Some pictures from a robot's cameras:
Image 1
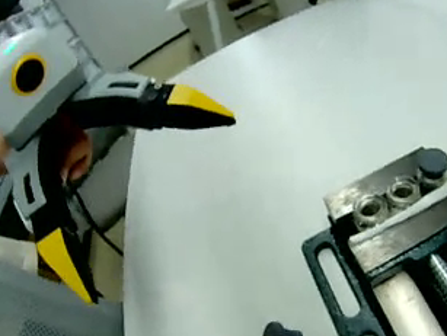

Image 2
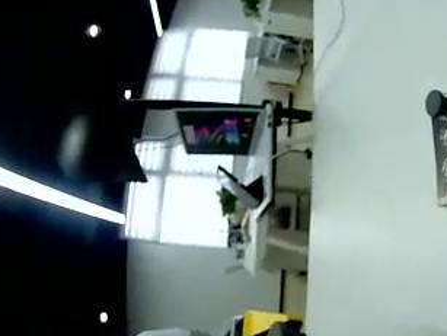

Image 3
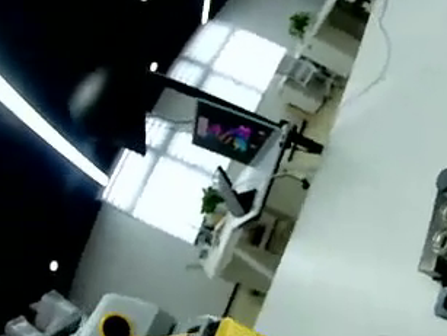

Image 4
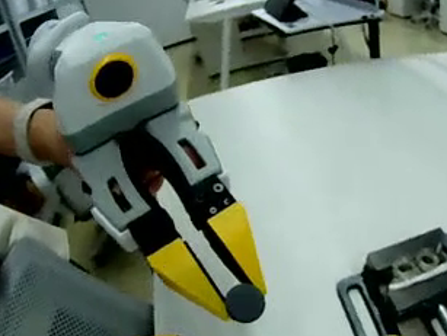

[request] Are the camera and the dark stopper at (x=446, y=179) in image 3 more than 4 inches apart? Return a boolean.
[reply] True
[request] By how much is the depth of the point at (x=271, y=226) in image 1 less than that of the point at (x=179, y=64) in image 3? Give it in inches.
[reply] 170.1 inches.
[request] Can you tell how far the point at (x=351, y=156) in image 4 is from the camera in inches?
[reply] 15.5 inches.
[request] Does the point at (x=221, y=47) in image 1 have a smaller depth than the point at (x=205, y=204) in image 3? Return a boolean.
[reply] True
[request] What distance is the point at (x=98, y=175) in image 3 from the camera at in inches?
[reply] 135.1 inches.
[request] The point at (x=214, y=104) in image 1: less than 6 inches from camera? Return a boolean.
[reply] False
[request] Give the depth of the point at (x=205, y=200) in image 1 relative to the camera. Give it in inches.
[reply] 12.2 inches.
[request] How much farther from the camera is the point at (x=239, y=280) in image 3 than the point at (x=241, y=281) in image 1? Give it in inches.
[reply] 108.1 inches.
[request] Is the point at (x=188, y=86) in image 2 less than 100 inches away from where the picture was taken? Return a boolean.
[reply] False
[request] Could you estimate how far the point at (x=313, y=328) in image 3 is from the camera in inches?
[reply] 15.0 inches.
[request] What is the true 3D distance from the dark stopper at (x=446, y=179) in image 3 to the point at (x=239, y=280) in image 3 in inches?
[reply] 118.3 inches.
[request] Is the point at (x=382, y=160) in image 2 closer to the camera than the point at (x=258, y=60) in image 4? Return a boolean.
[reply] True
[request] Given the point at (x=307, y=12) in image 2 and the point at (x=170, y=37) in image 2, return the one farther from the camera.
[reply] The point at (x=170, y=37) in image 2.
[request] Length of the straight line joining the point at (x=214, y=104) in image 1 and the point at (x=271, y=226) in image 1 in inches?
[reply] 4.3 inches.
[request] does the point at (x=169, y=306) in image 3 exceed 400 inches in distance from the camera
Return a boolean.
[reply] False
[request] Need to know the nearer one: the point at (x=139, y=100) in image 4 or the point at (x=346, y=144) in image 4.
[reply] The point at (x=139, y=100) in image 4.
